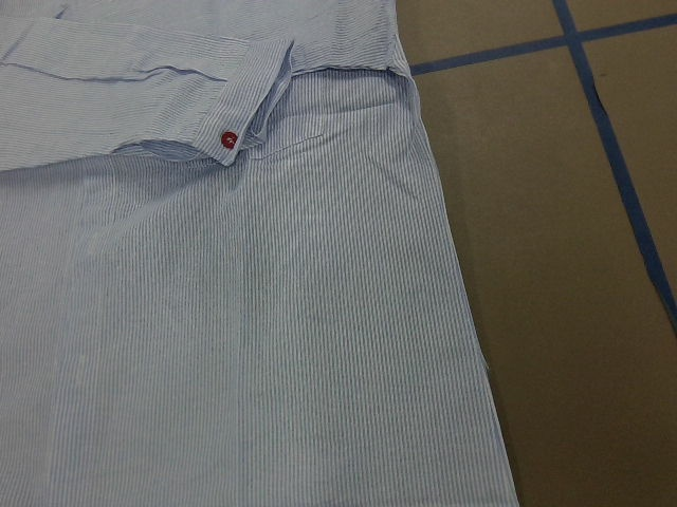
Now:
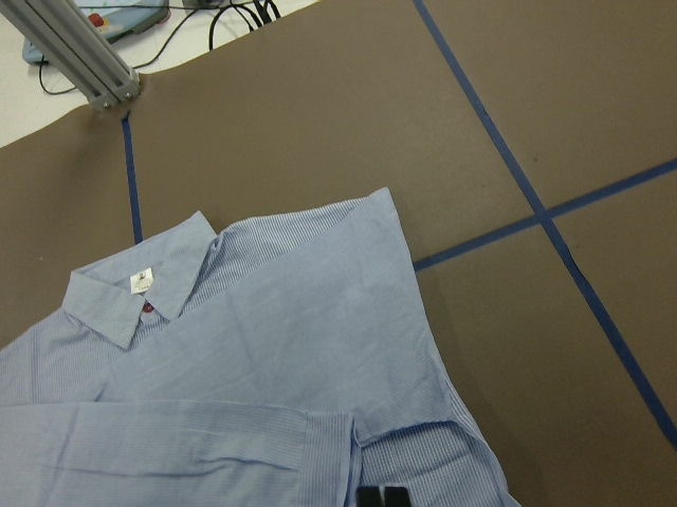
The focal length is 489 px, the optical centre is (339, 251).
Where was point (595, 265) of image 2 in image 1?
[618, 97]
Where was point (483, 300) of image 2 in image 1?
[481, 115]
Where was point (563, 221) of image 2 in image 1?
[594, 46]
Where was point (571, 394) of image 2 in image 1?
[555, 223]
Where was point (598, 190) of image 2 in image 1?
[642, 21]
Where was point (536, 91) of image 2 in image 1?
out of view
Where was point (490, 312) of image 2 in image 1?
[485, 127]
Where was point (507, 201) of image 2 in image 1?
[535, 17]
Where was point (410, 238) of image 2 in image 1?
[415, 40]
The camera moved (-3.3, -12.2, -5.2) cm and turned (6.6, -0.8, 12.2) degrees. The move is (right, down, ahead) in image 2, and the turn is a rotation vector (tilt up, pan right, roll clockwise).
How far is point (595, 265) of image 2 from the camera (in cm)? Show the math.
Match in image 1: (618, 97)
Lens distortion: small
Corrected for the turn = (618, 97) rotated by (-6.6, 0.8, -12.2) degrees = (585, 102)
Disparity in y = 102 - 265 = -163 px
Pixels from centre = 102 - 251 = -149 px
Depth = (focal length * move down - pixels from centre * move ahead) / disparity = (489 * (-12.2) - (-149) * (-5.2)) / (-163) = (-5965.8 - 774.8) / (-163) = -6740.6 / (-163) = 41.4 cm
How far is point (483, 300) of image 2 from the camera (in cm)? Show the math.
Match in image 1: (481, 115)
Lens distortion: small
Corrected for the turn = (481, 115) rotated by (-6.6, 0.8, -12.2) degrees = (459, 147)
Disparity in y = 147 - 300 = -153 px
Pixels from centre = 147 - 251 = -104 px
Depth = (focal length * move down - pixels from centre * move ahead) / disparity = (489 * (-12.2) - (-104) * (-5.2)) / (-153) = (-5965.8 - 540.8) / (-153) = -6506.6 / (-153) = 42.5 cm
